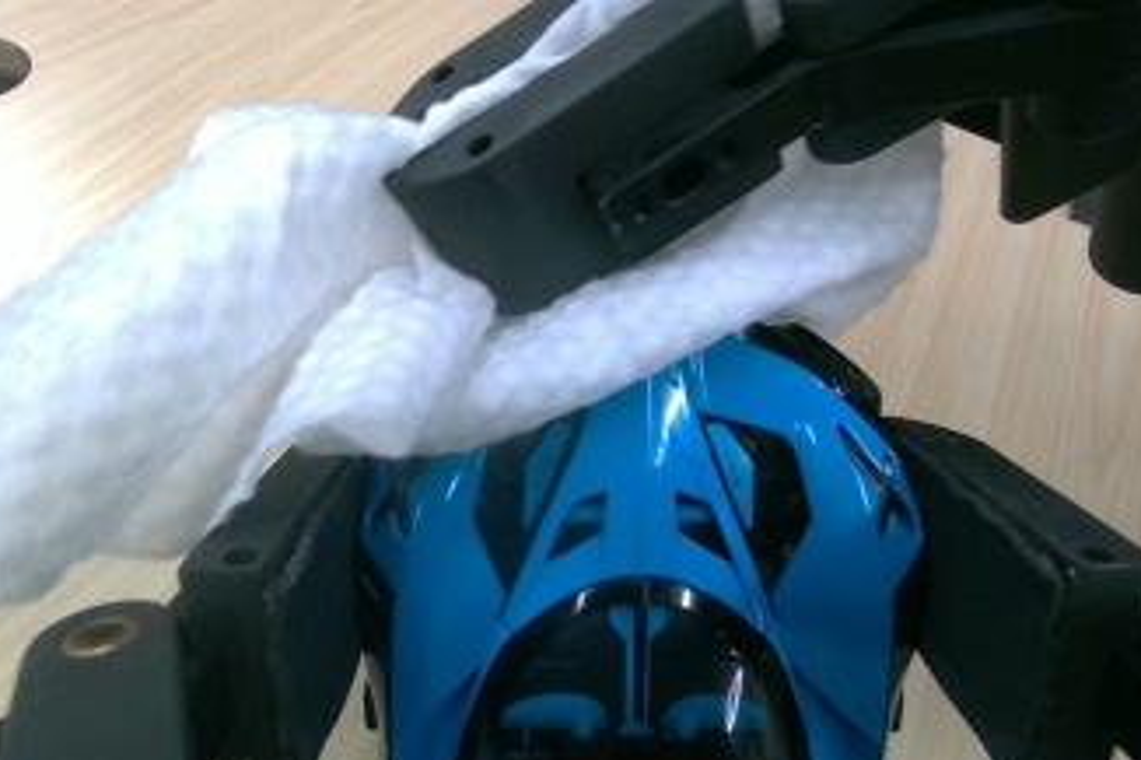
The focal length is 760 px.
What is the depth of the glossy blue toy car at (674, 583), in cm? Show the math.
Real size ≈ 5.7 cm
Edge pixels: (362, 581), (904, 585)
Size in the image = √((904 - 362)² + (585 - 581)²) = 542 px
Distance = focal length · real size / size in the image = 760 · 5.7 / 542 = 8.0 cm
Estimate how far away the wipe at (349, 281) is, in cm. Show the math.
Real size ≈ 3.5 cm
Edge pixels: (290, 108), (409, 453)
Size in the image = √((409 - 290)² + (453 - 108)²) = 365 px
Distance = focal length · real size / size in the image = 760 · 3.5 / 365 = 7.3 cm
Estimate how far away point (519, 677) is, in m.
0.08
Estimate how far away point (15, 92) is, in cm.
29.2
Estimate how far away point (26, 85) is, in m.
0.29
